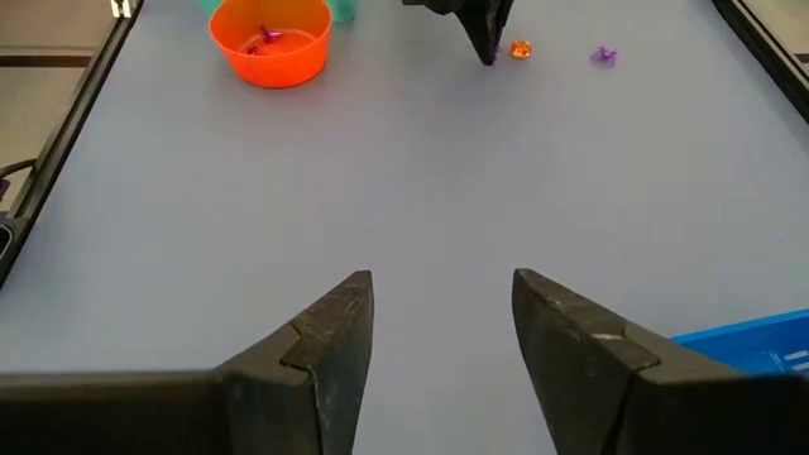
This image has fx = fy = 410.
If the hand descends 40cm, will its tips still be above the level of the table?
no
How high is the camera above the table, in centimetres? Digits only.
28.4
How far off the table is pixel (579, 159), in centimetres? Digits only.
0.0
